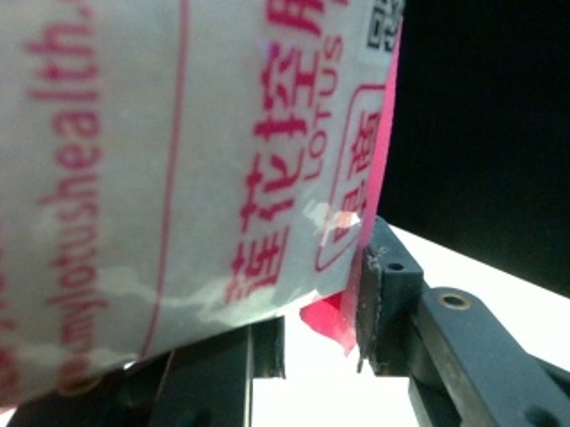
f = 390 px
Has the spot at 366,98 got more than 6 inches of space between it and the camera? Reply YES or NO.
NO
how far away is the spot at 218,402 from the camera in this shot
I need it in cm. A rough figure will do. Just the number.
5
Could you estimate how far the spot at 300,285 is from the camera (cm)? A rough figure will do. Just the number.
7
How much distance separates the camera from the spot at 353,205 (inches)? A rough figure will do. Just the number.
3
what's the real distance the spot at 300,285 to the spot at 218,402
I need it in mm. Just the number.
27
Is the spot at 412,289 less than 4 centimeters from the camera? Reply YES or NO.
NO
